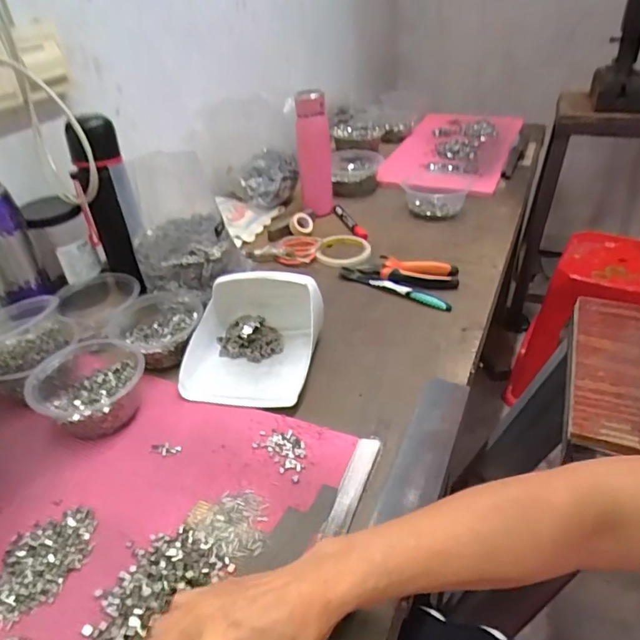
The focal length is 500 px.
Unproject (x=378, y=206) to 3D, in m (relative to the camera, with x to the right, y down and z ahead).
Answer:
(0.116, -0.225, 0.989)

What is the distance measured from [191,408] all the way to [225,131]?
0.673m

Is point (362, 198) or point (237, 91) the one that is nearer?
point (237, 91)

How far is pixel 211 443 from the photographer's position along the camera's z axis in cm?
51.4

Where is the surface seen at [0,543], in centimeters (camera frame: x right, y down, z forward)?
(-28.2, 19.7, 44.0)

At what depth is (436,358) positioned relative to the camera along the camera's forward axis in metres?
0.609

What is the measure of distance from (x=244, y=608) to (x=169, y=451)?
0.227m

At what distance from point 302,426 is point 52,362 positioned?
28.4 centimetres

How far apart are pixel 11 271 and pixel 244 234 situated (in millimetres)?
395

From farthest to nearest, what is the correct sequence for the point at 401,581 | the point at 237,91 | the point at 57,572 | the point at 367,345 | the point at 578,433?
the point at 237,91
the point at 367,345
the point at 578,433
the point at 57,572
the point at 401,581

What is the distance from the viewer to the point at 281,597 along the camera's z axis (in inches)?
12.46

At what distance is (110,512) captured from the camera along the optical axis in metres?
0.453

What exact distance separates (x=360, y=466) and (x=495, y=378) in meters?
1.159

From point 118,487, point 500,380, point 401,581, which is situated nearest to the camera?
point 401,581

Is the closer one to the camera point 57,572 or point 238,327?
point 57,572

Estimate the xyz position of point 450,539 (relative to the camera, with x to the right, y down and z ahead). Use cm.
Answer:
(8.9, 15.0, 34.0)

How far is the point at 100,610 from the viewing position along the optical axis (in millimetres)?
385

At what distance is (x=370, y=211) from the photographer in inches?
37.16

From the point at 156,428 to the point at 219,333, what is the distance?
0.173 metres

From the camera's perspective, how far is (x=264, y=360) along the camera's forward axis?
0.614 meters

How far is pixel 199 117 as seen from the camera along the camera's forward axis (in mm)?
1016

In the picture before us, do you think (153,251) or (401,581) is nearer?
(401,581)

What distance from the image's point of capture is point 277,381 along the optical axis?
57.8cm
